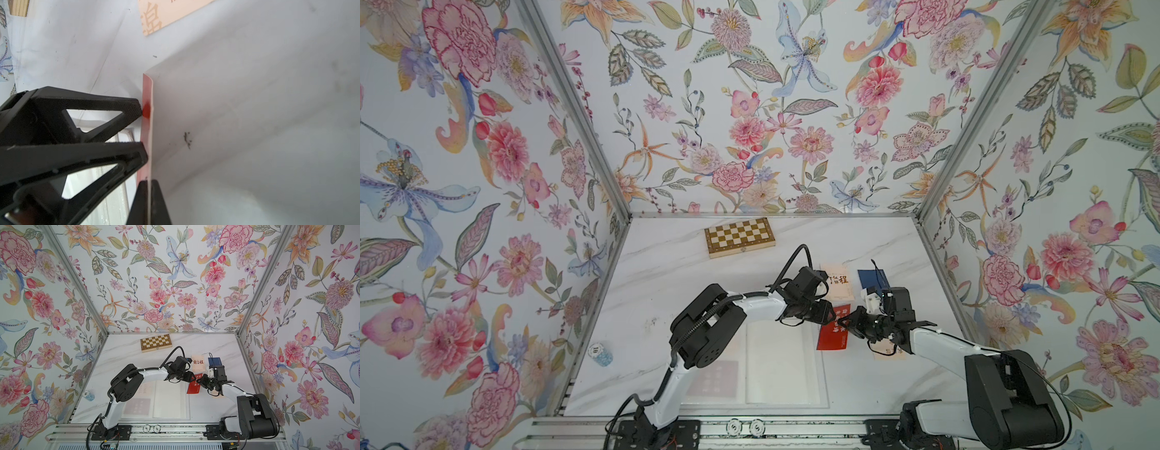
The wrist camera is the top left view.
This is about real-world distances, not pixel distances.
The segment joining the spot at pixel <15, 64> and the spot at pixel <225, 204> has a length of 27.8 inches.
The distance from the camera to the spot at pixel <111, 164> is 3.5 inches.
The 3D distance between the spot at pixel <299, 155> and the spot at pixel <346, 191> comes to 0.6 inches.
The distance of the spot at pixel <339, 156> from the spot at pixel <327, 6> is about 2.1 inches.
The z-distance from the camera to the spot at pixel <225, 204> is 4.5 inches.
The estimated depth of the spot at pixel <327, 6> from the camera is 2.9 inches.
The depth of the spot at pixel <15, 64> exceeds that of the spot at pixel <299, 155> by 15.3 inches.
